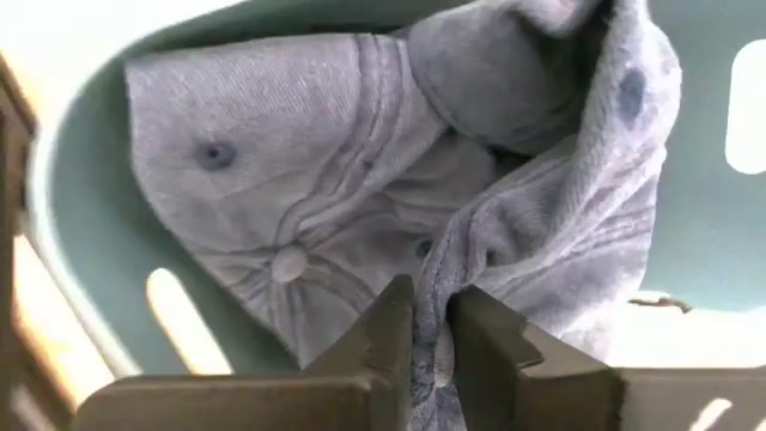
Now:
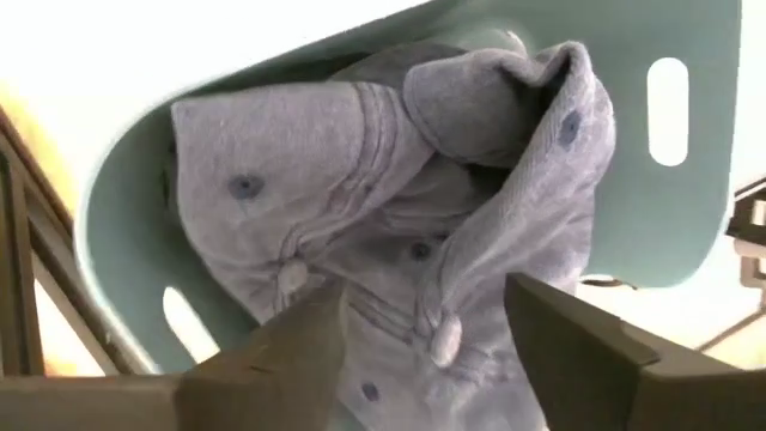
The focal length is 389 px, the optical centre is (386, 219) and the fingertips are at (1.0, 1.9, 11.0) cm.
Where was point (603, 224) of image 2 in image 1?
[663, 239]
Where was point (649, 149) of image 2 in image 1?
[726, 154]
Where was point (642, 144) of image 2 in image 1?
[717, 148]
